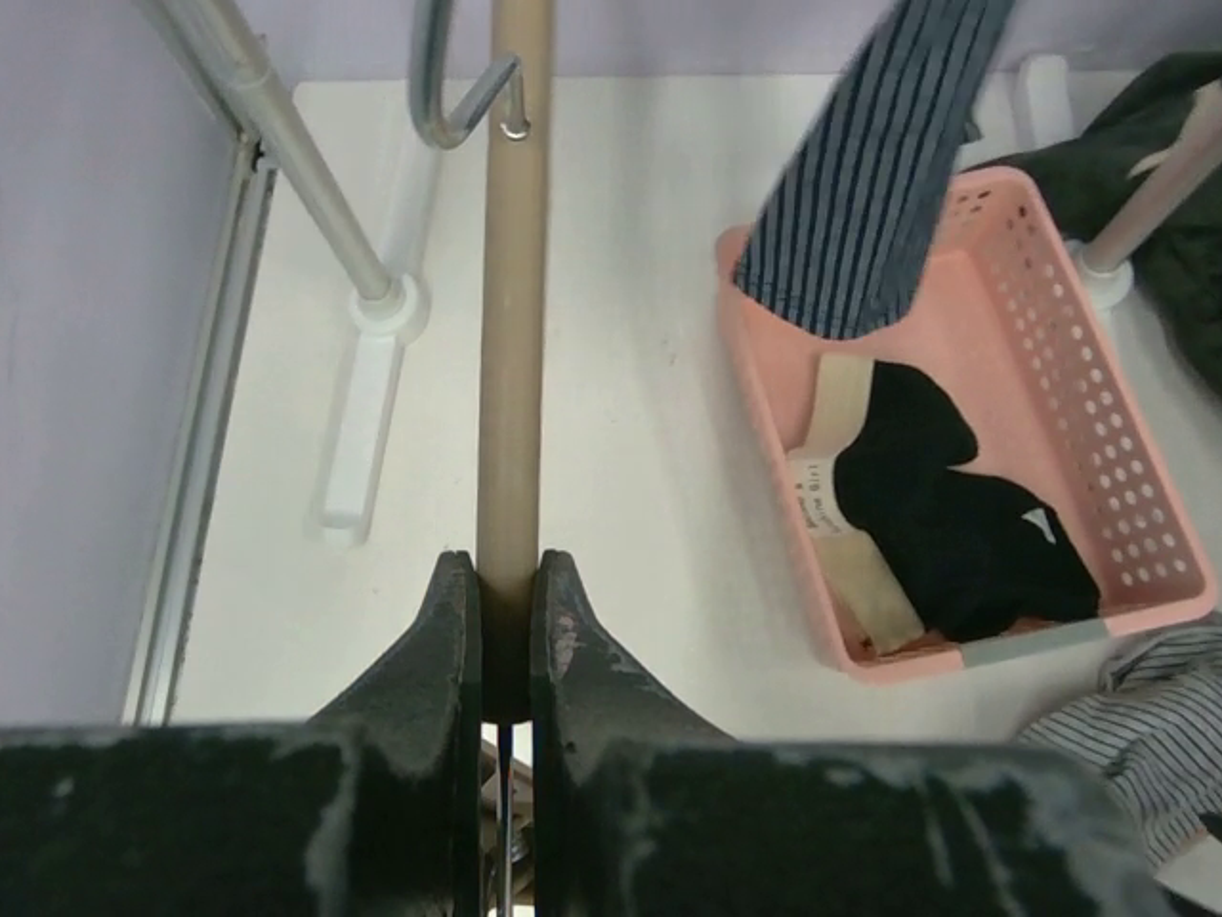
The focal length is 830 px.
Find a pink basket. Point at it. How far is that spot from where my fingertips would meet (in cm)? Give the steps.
Where the fingertips would meet: at (514, 564), depth ≈ 14.9 cm
Pink basket: at (997, 333), depth ≈ 57.8 cm
Ahead = object depth − fingertip depth = 57.8 − 14.9 = 42.9 cm
Right of the fingertips ≈ 33.5 cm
Down from the fingertips ≈ -10.9 cm
Total distance = √(ahead² + right² + down²) = √(42.9² + 33.5² + (-10.9)²) = 55.5 cm
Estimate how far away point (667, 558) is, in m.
0.564
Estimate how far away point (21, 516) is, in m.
0.510
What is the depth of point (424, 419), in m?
0.613
